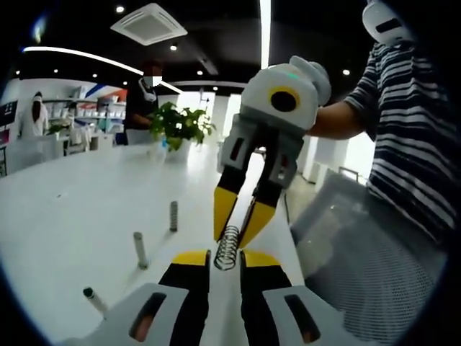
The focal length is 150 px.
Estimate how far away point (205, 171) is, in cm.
69.9
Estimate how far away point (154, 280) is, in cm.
14.8
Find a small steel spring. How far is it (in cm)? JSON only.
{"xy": [228, 247], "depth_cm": 12.1}
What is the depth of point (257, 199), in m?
0.135
